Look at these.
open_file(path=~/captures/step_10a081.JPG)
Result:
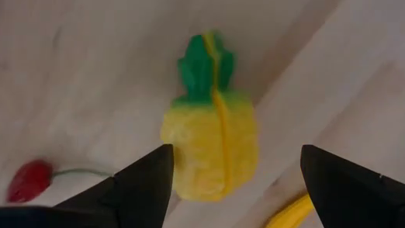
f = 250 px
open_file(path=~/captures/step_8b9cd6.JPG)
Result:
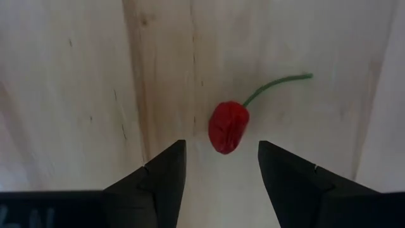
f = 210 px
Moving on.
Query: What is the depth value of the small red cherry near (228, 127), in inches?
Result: 4.3 in
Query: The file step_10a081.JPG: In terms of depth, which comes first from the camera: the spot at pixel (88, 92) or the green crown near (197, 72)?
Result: the green crown near (197, 72)
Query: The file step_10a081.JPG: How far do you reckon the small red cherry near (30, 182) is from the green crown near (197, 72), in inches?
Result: 4.7 in
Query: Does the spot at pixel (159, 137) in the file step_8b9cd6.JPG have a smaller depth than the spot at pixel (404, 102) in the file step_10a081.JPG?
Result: yes
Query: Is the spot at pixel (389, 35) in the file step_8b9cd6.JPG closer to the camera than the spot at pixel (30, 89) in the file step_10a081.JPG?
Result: yes
